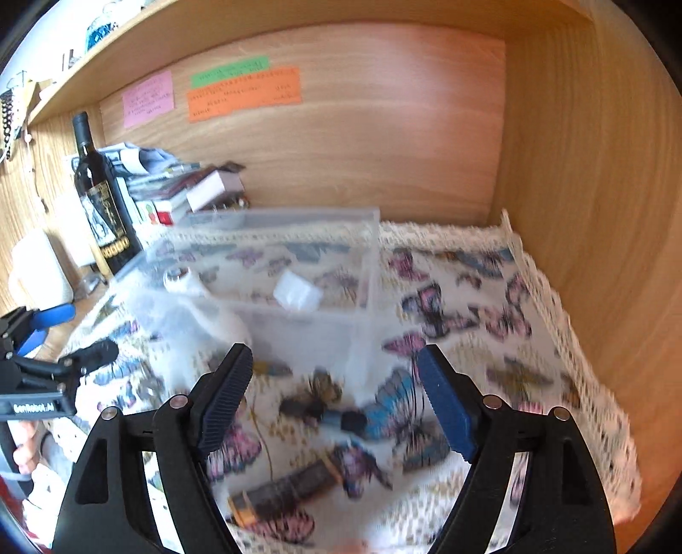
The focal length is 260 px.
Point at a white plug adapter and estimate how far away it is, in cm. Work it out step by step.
Pixel: (296, 292)
Endpoints: (276, 284), (319, 306)
Span in pixels = √((319 - 276)² + (306 - 284)²) = 48 px
Actual span ≈ 4.5 cm
Distance = focal length × actual span / span in pixels = 260 × 4.5 / 48 = 24.4 cm
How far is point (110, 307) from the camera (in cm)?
27.1
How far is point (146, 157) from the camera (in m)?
0.321
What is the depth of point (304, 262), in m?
0.334
